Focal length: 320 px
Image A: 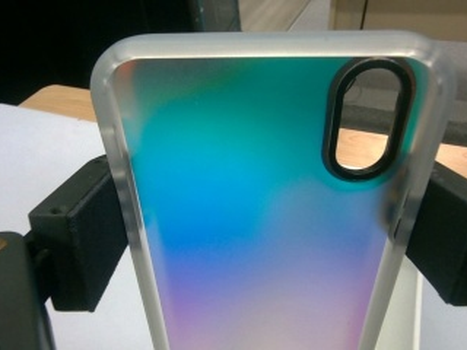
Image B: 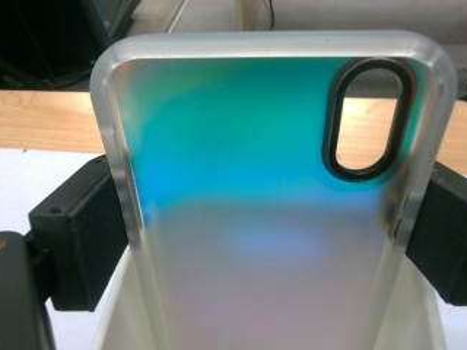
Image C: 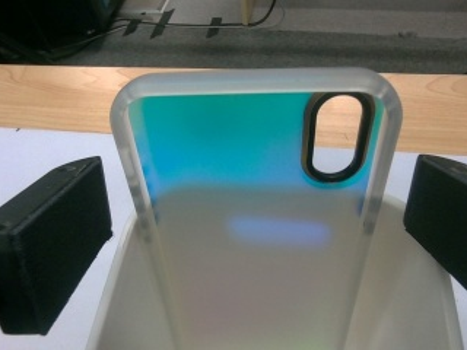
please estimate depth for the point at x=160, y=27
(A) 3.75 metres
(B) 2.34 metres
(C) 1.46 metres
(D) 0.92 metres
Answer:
C
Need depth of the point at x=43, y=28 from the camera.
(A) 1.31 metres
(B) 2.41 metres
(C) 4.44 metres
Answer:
A
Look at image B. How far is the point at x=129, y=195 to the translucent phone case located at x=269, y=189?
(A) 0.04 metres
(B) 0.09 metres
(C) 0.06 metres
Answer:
A
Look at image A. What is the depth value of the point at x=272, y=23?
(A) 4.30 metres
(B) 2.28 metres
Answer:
B
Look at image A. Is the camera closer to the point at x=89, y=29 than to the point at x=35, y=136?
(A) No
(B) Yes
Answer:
A
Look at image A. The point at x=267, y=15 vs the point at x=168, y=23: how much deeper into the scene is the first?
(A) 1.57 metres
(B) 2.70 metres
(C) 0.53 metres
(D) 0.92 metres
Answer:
D
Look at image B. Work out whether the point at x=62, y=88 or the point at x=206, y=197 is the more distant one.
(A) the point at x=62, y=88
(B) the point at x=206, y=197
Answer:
A
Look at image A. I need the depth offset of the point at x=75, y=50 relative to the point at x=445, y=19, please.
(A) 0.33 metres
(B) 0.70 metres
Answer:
A
